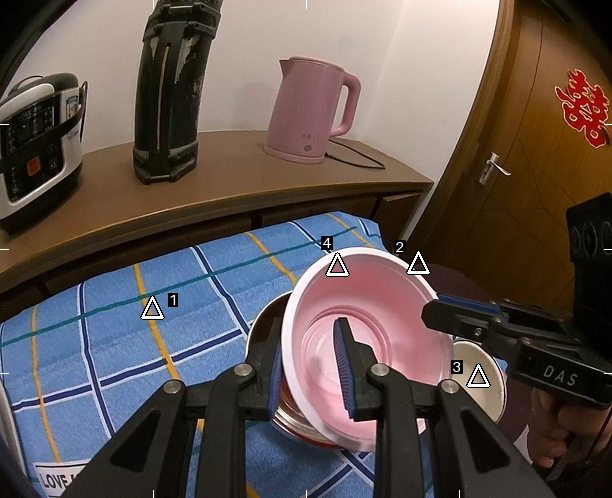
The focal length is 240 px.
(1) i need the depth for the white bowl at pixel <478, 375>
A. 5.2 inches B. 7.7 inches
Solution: B. 7.7 inches
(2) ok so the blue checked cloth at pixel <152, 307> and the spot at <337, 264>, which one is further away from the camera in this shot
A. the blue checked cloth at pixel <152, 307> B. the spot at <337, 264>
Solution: A. the blue checked cloth at pixel <152, 307>
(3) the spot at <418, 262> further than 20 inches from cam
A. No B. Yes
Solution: B. Yes
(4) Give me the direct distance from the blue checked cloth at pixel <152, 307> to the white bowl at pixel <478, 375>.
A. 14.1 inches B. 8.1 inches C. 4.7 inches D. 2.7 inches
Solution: A. 14.1 inches
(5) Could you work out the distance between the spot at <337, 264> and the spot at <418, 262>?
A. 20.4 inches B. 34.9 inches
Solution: B. 34.9 inches
